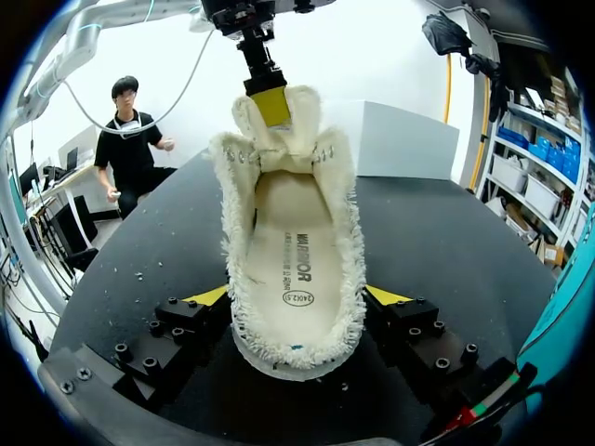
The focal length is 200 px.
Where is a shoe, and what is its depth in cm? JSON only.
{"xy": [294, 239], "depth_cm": 14.1}
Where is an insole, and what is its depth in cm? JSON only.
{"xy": [294, 260], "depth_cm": 12.6}
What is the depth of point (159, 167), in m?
1.06
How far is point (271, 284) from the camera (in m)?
0.11
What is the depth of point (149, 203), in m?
0.24
